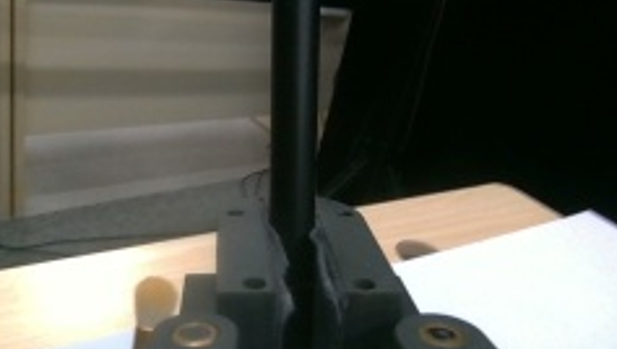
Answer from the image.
Calculate the distance from the thin black pen seen at (295, 95) to the point at (264, 162). Answer in a sentence. I get 2.09 meters.
Calculate the distance from the point at (102, 167) to the point at (233, 110). Answer in a sentence. I get 0.45 meters.
Calculate the distance from the point at (191, 152) to the point at (204, 139). Answer in a sentence. I get 0.08 meters.
Calculate the distance from the point at (100, 204) to the point at (76, 243). Answer in a sentence. I get 0.22 meters.
Which is farther from the spot the photo was taken from, the thin black pen seen at (295, 95) or the point at (191, 152)? Answer in a sentence. The farther one is the point at (191, 152).
What distance separates the point at (76, 243) from the camera? Answer in a sentence. The camera is 1.47 meters from the point at (76, 243).
Distance of the point at (204, 139) from the lens? Answer in a sentence. The depth is 2.04 meters.
Range to the point at (264, 162)? Tell me briefly. Around 2.17 meters.
